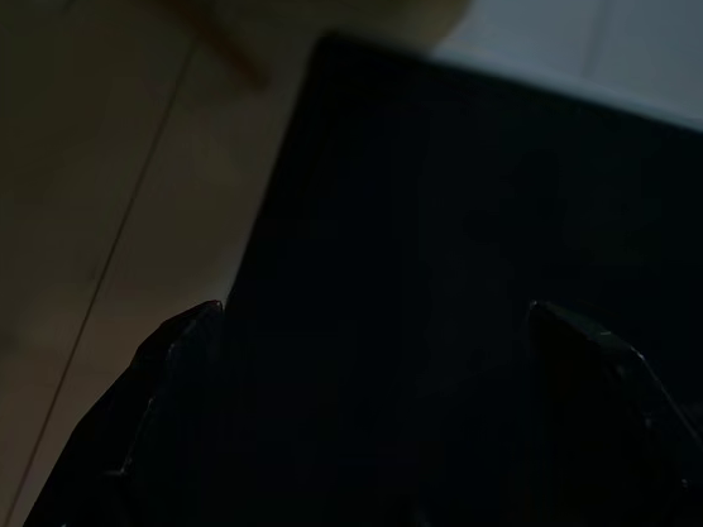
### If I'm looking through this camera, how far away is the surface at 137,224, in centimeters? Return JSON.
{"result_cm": 75.2}

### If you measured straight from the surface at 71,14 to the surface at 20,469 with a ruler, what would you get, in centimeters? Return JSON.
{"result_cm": 71.2}

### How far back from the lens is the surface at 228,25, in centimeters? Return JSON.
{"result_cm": 85.3}

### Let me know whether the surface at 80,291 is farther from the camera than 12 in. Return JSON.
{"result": true}

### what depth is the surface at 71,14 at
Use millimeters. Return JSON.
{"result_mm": 848}

